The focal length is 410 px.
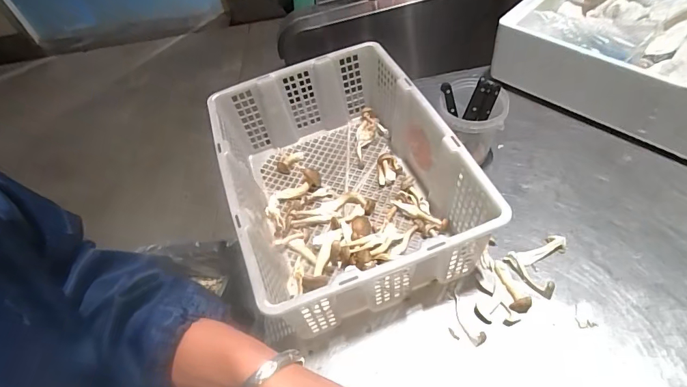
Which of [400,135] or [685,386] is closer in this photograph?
[685,386]

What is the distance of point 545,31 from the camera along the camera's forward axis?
0.858 meters

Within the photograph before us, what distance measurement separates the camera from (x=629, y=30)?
0.841 m

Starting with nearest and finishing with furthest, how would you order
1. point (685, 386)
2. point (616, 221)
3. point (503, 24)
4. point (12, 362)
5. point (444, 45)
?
1. point (12, 362)
2. point (685, 386)
3. point (616, 221)
4. point (503, 24)
5. point (444, 45)

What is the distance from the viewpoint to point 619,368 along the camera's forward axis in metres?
0.572

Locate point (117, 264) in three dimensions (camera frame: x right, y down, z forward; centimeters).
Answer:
(-19.6, 6.2, 35.7)

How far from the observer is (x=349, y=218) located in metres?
0.756

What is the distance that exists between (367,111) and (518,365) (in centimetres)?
57.4

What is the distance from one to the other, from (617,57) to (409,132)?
0.426 meters

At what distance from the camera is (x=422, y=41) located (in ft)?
4.653

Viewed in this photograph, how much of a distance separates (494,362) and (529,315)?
0.291 ft

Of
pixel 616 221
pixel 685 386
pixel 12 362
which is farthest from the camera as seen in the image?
pixel 616 221

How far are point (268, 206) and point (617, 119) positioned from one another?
71.4cm

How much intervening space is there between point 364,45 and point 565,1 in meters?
0.513

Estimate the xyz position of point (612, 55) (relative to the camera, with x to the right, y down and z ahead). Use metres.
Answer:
(0.530, -0.273, 0.815)

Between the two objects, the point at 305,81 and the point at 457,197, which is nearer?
the point at 457,197

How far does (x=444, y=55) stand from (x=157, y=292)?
1.377 metres

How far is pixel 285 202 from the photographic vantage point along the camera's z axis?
2.653 feet

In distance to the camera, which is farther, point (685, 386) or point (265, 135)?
point (265, 135)

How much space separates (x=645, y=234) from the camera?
70.2cm

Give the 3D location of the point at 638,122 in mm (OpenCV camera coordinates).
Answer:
(574, -139, 803)

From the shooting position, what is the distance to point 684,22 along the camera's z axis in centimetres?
90.2

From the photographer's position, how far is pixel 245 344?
29.8 centimetres
